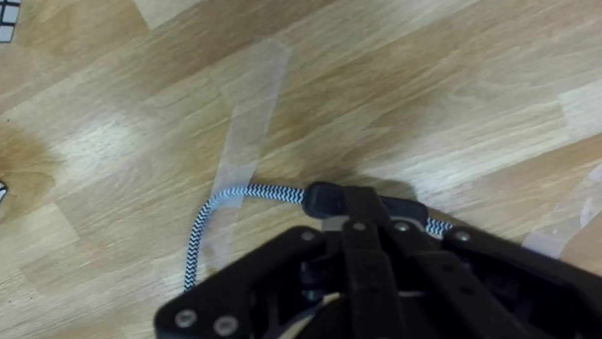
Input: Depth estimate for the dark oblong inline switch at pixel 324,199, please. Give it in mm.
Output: About 174 millimetres.
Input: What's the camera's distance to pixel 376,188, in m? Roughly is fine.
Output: About 0.19 metres.
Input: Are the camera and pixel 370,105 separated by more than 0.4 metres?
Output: Nope.
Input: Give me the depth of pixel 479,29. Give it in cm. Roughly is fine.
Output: About 16 centimetres.
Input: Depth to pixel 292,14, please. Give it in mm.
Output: About 160 millimetres.
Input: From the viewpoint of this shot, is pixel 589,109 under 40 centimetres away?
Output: Yep.
